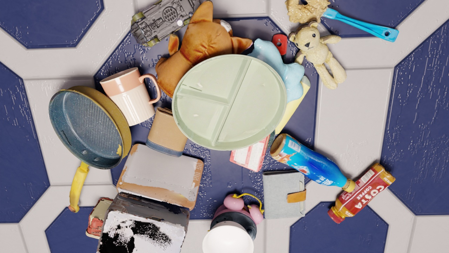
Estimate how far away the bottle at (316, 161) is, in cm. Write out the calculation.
Edges: (272, 142), (354, 187)
True span across the line of sight ≈ 22.0 cm
Span in pixels = sqrt((354 - 272)^2 + (187 - 142)^2) = 94 px
Focal length ≈ 320 px
Depth = focal length * true span / span in pixels = 320 * 22.0 / 94 = 74.9 cm
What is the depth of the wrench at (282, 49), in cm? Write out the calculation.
Edges: (277, 33), (272, 141)
True span across the line of sight ≈ 24.1 cm
Span in pixels = sqrt((277 - 272)^2 + (141 - 33)^2) = 108 px
Depth = focal length * true span / span in pixels = 320 * 24.1 / 108 = 71.4 cm
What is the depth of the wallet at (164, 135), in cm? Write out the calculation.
Edges: (170, 109), (157, 151)
True span across the line of sight ≈ 9.8 cm
Span in pixels = sqrt((170 - 157)^2 + (151 - 109)^2) = 44 px
Depth = focal length * true span / span in pixels = 320 * 9.8 / 44 = 71.3 cm
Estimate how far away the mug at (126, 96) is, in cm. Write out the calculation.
Edges: (122, 70), (147, 119)
True span across the line of sight ≈ 11.8 cm
Span in pixels = sqrt((147 - 122)^2 + (119 - 70)^2) = 55 px
Depth = focal length * true span / span in pixels = 320 * 11.8 / 55 = 68.7 cm
